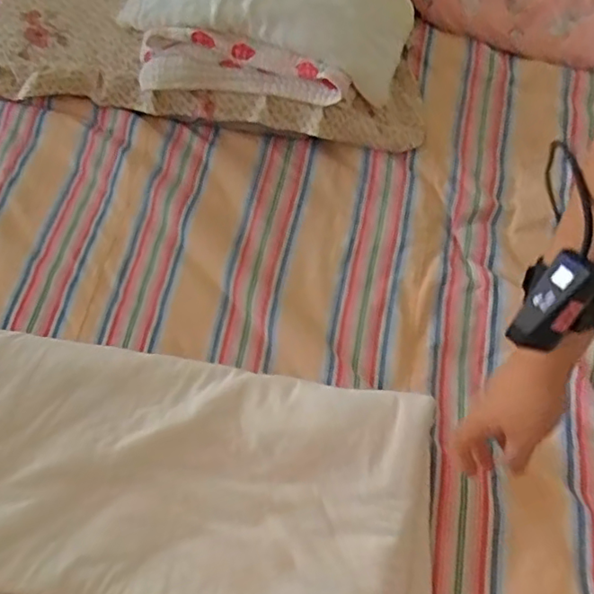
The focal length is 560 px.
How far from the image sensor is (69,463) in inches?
21.56

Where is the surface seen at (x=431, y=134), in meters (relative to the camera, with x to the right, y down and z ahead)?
(0.197, -0.239, 0.906)

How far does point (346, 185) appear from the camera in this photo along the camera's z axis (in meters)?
0.874

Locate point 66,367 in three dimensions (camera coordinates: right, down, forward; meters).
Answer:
(-0.253, 0.078, 0.587)

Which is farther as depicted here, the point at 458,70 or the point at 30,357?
the point at 458,70

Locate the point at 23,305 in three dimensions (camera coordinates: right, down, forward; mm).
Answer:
(-361, 11, 709)

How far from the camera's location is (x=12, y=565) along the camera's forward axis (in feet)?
1.633

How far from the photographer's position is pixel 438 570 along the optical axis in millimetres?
567

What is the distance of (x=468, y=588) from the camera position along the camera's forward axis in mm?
561

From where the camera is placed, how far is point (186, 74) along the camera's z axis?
31.95 inches

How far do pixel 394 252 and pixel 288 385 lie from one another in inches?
10.37

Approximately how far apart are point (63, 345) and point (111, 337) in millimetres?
95

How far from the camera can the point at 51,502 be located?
529mm

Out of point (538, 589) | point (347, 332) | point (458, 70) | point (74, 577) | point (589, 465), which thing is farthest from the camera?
point (458, 70)

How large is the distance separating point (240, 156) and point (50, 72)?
0.318 m

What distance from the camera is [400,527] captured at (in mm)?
552

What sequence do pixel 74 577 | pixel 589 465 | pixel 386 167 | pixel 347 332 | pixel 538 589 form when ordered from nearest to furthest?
pixel 74 577, pixel 538 589, pixel 589 465, pixel 347 332, pixel 386 167

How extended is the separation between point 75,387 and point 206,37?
512 millimetres

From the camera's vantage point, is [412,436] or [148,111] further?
[148,111]

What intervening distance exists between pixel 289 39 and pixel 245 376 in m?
0.468

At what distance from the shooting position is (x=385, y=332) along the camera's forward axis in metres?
0.720

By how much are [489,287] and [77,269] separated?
539mm

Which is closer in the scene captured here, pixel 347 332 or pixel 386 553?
pixel 386 553
